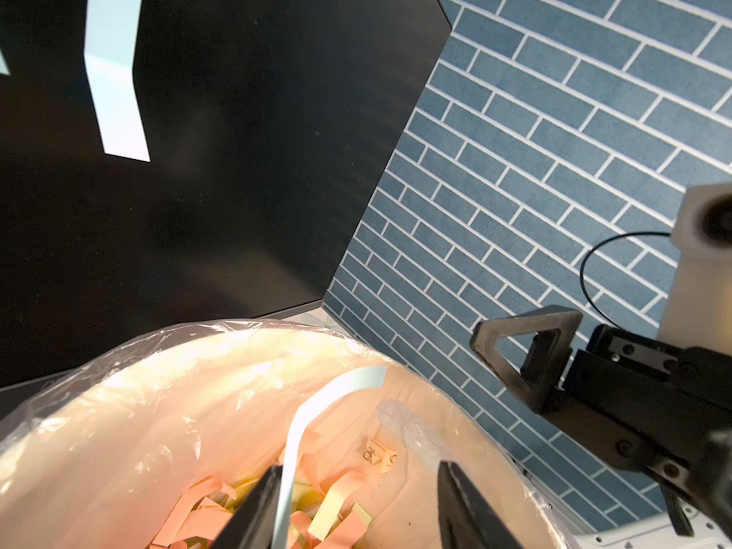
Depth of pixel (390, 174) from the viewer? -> 674 mm
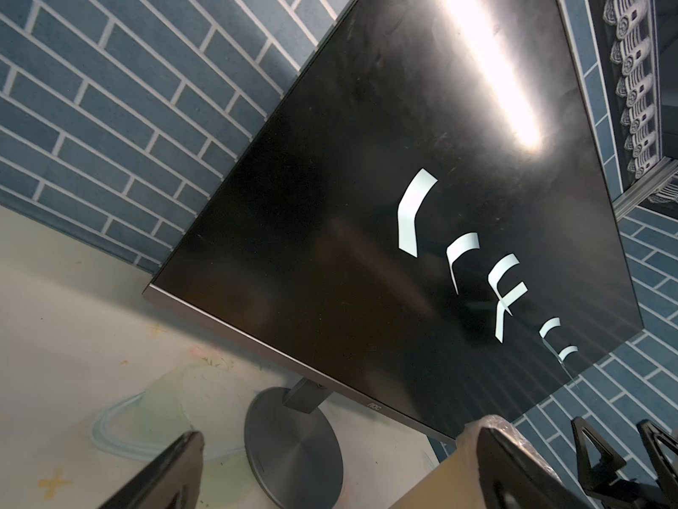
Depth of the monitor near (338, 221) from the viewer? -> 245 mm
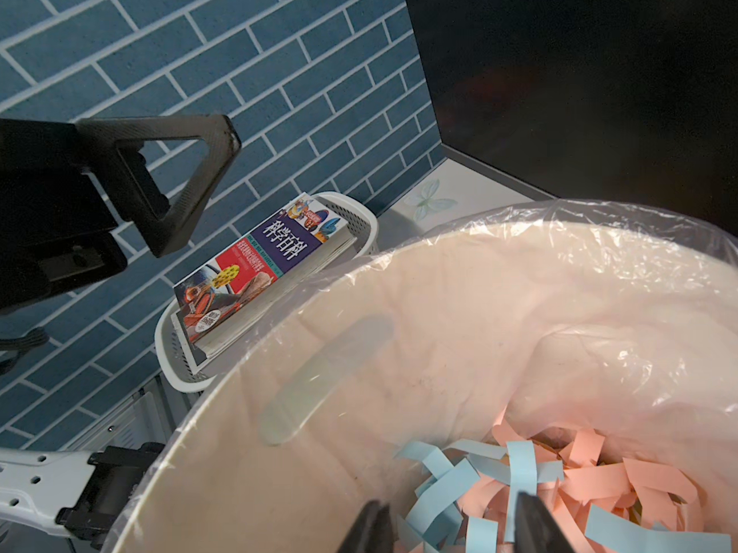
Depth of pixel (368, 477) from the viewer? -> 265 mm
